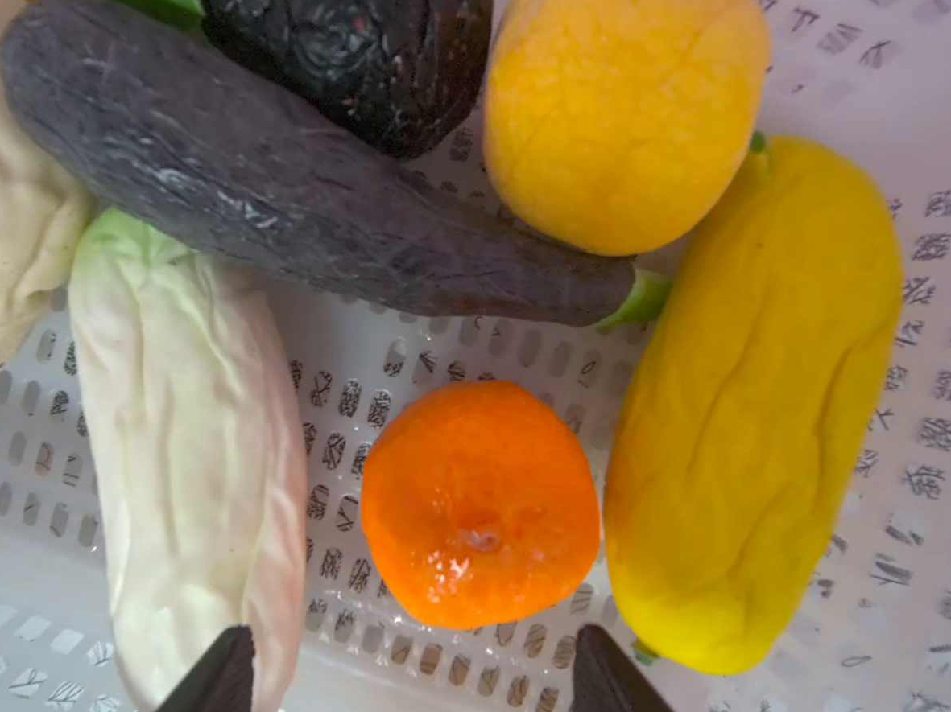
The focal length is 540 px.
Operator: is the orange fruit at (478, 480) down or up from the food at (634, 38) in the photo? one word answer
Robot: down
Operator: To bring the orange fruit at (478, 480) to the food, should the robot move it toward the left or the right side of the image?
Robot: right
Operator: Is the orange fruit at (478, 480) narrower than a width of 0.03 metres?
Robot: No
